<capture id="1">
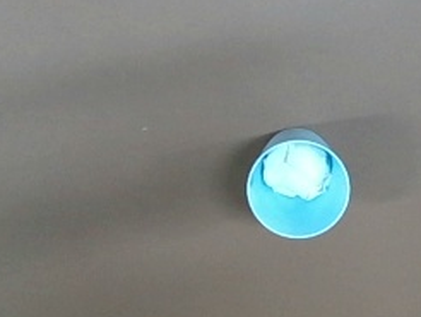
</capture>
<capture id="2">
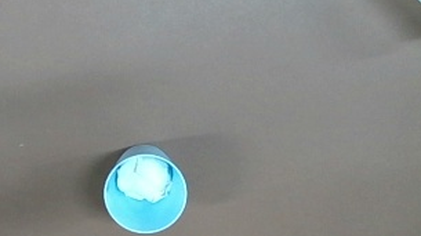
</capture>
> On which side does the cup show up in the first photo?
right
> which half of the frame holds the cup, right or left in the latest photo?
left
